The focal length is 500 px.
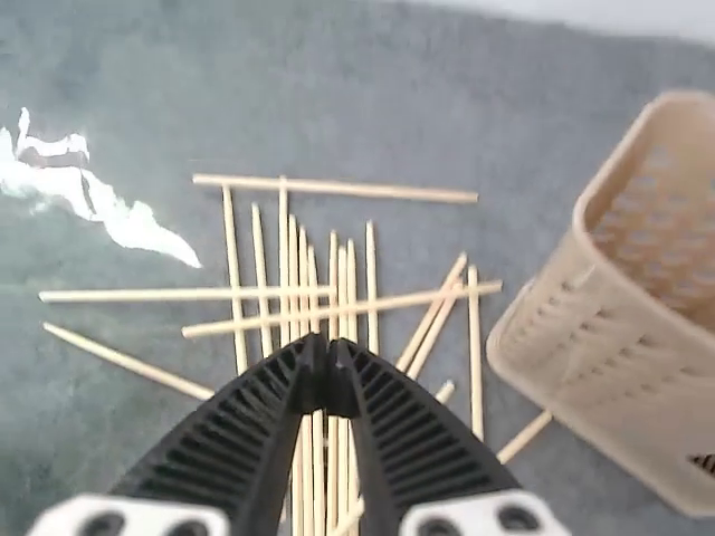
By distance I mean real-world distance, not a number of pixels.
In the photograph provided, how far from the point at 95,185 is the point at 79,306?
0.300 feet

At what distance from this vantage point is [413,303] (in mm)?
317

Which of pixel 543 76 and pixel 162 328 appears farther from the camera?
pixel 543 76

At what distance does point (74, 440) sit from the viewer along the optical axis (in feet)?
0.967

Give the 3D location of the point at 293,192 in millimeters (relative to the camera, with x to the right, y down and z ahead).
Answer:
(-53, -53, 353)

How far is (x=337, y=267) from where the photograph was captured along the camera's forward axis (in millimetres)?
329

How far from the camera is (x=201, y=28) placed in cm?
41.8

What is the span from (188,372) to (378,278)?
0.130 meters

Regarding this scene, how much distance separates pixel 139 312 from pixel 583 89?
0.350 m

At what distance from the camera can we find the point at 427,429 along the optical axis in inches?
3.80

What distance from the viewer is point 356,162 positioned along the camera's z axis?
36.0 centimetres

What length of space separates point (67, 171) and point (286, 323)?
0.674 ft

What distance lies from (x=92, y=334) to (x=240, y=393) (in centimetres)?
26.1

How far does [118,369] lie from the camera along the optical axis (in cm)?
31.0

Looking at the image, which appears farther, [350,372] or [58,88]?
[58,88]

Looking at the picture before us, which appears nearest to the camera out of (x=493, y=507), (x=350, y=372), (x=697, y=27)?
(x=493, y=507)

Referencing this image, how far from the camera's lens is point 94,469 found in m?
0.288

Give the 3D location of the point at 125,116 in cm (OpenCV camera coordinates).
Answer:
(-18.5, -11.6, 38.6)

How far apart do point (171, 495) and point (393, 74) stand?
0.366m

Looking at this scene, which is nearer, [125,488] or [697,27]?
[125,488]

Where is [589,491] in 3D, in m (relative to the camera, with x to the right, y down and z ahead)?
(0.119, 0.120, 0.272)

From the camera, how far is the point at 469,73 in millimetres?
387

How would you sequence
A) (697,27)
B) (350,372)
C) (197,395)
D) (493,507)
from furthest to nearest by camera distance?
(697,27) > (197,395) > (350,372) > (493,507)
